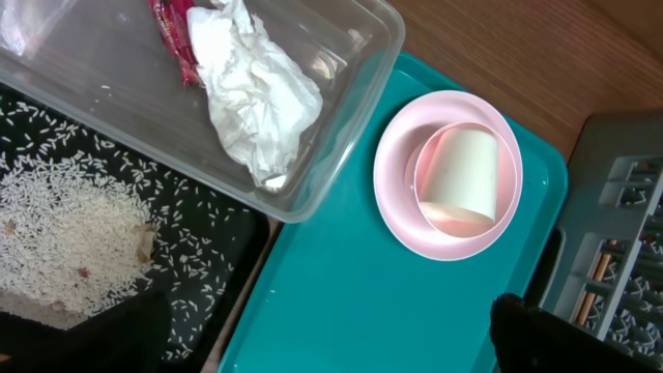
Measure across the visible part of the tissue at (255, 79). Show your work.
Actual size ≈ 8.6 cm
Edge pixels: (211, 118), (286, 54)
Apparent size = √((286 - 211)² + (118 - 54)²) = 99 px
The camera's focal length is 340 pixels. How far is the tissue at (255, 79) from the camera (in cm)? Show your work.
Distance from the camera = focal length · actual size / apparent size = 340 · 8.6 / 99 = 29.5 cm
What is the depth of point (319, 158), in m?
0.317
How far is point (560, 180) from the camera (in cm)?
41.7
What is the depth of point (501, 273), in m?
0.415
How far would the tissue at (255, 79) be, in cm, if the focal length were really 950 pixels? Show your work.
Distance from the camera = focal length · actual size / apparent size = 950 · 8.6 / 99 = 82.5 cm
